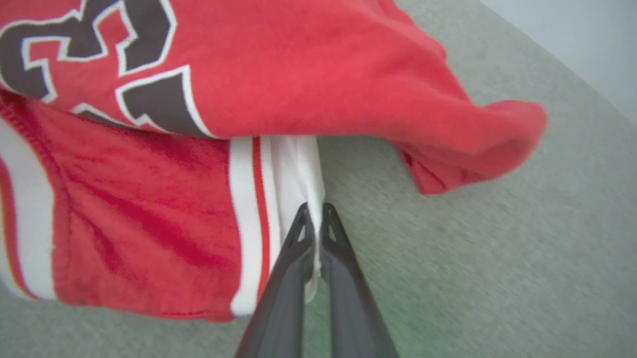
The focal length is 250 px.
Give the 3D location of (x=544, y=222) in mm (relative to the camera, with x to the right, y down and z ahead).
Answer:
(110, 12, 116)

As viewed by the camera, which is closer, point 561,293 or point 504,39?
point 561,293

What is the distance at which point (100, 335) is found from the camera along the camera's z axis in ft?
0.310

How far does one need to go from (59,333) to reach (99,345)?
1.8 cm

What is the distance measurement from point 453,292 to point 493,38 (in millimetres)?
171

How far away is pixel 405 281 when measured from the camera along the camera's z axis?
0.337ft

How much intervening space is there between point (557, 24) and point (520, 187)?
16.9 cm

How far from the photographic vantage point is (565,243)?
0.113m

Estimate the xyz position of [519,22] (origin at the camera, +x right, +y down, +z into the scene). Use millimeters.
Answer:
(148, -129, 172)

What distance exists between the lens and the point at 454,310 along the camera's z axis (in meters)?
0.101

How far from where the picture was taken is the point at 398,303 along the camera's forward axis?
100mm

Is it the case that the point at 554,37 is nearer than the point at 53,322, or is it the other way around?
the point at 53,322

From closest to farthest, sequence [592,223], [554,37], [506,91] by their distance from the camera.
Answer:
[592,223] → [506,91] → [554,37]

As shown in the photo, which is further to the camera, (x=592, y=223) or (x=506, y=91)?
(x=506, y=91)

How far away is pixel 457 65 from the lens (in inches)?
5.71

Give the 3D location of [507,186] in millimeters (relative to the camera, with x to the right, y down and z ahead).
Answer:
(94, -6, 120)

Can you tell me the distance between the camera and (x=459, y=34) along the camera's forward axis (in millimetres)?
157

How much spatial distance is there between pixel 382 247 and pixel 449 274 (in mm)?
31

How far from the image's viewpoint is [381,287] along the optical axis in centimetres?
10.1

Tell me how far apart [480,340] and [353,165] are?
0.092 m

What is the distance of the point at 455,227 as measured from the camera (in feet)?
0.364

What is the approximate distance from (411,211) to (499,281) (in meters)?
0.049

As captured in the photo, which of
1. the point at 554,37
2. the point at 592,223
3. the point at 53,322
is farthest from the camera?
the point at 554,37
